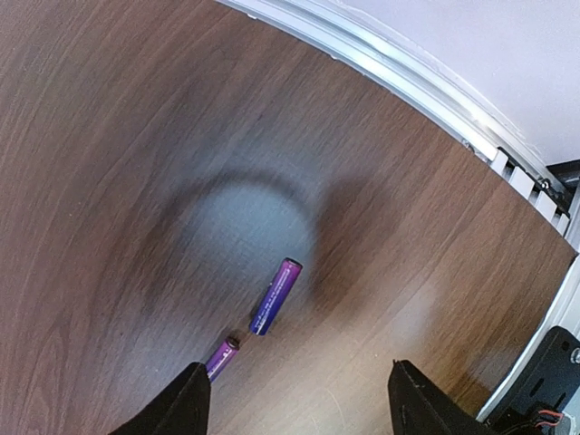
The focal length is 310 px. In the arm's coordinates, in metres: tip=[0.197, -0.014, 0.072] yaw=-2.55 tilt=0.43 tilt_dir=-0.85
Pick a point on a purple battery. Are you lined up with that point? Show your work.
Purple battery: pixel (286, 275)
Where the gripper would land: (306, 317)
Gap right in the picture: about -0.009 m
Gap up in the picture: about 0.025 m
Picture right, in the arm's axes = (cos(yaw), sin(yaw)) = (cos(-2.55), sin(-2.55)) = (-0.830, -0.558)
Picture up, in the arm's axes = (-sin(yaw), cos(yaw)) = (0.558, -0.830)
Move = gap right * picture right + gap up * picture up = -0.009 * (-0.830, -0.558) + 0.025 * (0.558, -0.830) = (0.021, -0.016) m
Goal = tip + move = (0.197, -0.014) + (0.021, -0.016) = (0.218, -0.030) m
Distance to move = sqrt(0.021^2 + (-0.016)^2) = 0.026 m
Lined up (within 0.02 m)? 0.026 >= 0.02, so no
